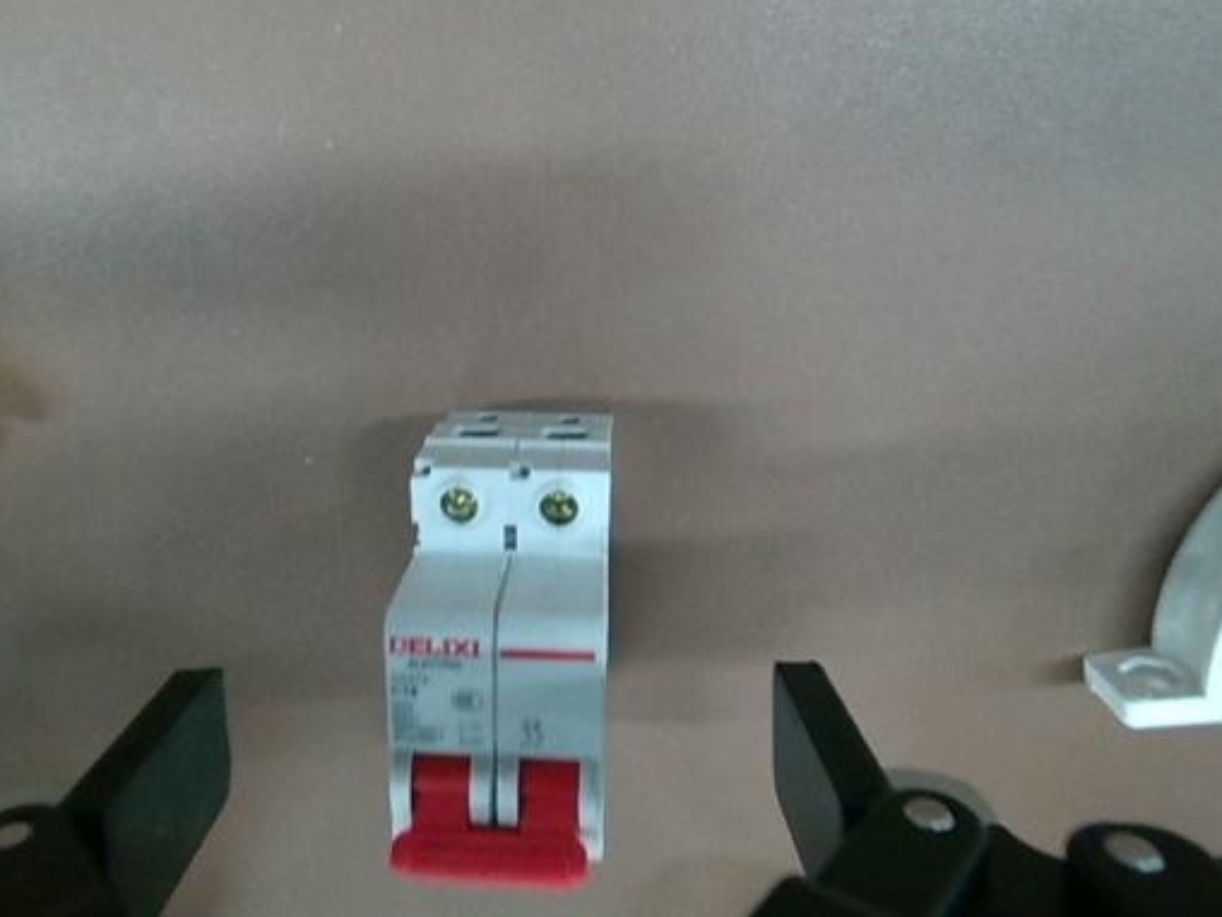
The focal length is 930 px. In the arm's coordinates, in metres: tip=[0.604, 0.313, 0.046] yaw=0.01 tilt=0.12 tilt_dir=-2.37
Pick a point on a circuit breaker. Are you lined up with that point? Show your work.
Circuit breaker: pixel (499, 694)
Where the gripper would land: (500, 682)
Gap right in the picture ≈ 0.002 m
Gap up in the picture ≈ 0.006 m
Picture right, in the arm's axes = (cos(yaw), sin(yaw)) = (cos(0.01), sin(0.01)) = (1.000, 0.010)
Picture up, in the arm's axes = (-sin(yaw), cos(yaw)) = (-0.010, 1.000)
Move = gap right × picture right + gap up × picture up = 0.002 × (1.000, 0.010) + 0.006 × (-0.010, 1.000) = (0.002, 0.006) m
New position = tip + move = (0.604, 0.313) + (0.002, 0.006) = (0.606, 0.319) m
Length of the move = √(0.002² + 0.006²) = 0.006 m
Lined up (within 0.02 m)? 0.006 < 0.02, so yes
